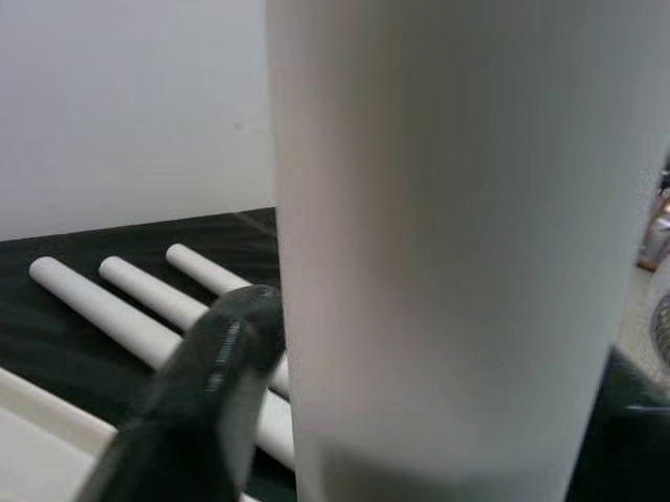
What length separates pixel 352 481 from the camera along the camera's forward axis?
65mm

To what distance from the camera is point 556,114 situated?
0.044m

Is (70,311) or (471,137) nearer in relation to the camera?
(471,137)

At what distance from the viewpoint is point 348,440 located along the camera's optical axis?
6.2cm

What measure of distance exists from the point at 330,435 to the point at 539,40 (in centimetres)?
5.7

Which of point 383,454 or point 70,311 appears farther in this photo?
point 70,311

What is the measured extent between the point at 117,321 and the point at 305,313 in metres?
0.411

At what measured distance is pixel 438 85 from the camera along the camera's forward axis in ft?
0.142

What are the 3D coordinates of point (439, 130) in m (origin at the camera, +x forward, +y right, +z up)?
(0.045, 0.010, 0.013)

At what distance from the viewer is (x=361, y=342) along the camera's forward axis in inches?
2.19

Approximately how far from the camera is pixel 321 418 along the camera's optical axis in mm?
64

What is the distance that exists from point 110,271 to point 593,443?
523mm

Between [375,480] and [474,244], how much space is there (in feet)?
0.126

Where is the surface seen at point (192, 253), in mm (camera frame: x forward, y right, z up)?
(578, -199, -6)

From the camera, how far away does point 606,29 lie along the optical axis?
0.041m

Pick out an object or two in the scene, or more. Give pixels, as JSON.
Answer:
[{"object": "white leg", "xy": [440, 240]}]

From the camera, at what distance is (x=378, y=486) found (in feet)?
0.207
